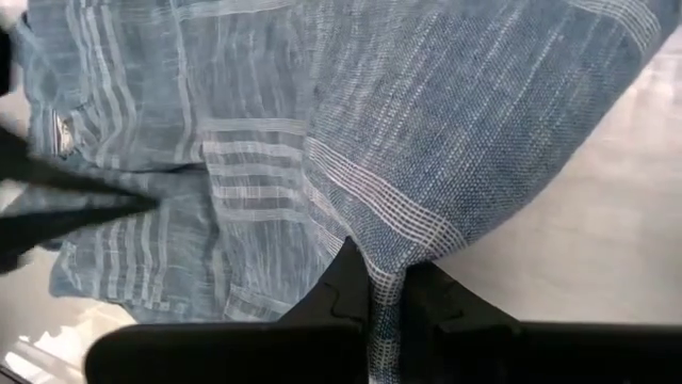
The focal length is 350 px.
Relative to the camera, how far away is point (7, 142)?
0.160 m

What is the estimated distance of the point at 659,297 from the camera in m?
0.185

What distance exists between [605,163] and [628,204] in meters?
0.025

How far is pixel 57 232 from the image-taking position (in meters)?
0.169

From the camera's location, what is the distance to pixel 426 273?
3.08 inches

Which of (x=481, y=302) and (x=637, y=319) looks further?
(x=637, y=319)

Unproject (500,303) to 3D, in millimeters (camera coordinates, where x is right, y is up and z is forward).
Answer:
(100, -69, 217)

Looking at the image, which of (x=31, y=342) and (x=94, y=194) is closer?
(x=94, y=194)

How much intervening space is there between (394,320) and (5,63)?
24.6 cm

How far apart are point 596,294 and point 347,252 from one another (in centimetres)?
18.4

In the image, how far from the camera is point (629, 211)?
18.4 centimetres

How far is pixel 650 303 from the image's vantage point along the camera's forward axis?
0.187 meters

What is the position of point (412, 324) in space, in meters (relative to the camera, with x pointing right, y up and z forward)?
(0.015, -0.028, 0.075)

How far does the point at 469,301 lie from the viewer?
0.217 feet

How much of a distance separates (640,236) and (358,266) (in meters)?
0.187

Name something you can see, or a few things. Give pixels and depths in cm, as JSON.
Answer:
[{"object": "striped garment", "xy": [396, 254], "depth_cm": 8.3}]

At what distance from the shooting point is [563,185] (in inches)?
7.65

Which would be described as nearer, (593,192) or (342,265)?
(342,265)
